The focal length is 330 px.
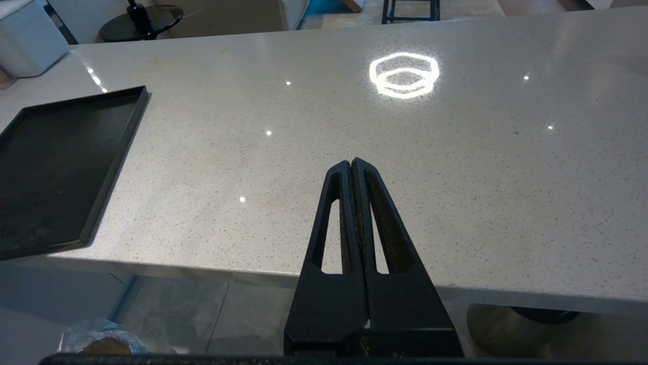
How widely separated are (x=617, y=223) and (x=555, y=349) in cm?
85.2

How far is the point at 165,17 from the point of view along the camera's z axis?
1.564m

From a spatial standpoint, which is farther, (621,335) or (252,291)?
(252,291)

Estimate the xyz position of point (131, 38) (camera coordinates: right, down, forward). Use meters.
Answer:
(-0.889, -0.666, 1.455)

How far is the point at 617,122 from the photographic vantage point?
437 mm

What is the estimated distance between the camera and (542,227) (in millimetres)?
347

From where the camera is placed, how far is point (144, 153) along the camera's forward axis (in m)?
0.507

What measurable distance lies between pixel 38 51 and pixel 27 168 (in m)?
0.392

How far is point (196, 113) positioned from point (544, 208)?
21.06 inches

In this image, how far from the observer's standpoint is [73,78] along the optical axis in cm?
71.2

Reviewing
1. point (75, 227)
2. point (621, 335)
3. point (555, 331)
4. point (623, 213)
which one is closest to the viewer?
point (623, 213)

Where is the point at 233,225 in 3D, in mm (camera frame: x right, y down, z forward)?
(-114, 49, 394)

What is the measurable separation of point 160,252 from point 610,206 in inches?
20.21

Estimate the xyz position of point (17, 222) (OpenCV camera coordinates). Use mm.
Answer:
(-419, 49, 433)

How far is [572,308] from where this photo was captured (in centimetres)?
31.2

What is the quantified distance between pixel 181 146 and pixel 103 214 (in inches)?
5.73

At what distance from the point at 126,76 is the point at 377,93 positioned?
544mm

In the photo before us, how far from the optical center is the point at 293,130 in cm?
50.3

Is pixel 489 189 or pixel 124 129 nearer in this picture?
pixel 489 189

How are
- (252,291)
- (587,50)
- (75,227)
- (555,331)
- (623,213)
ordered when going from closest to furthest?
(623,213)
(75,227)
(587,50)
(555,331)
(252,291)

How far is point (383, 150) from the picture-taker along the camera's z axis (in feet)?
1.477

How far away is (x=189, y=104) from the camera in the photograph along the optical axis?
586 millimetres

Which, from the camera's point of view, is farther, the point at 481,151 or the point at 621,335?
the point at 621,335
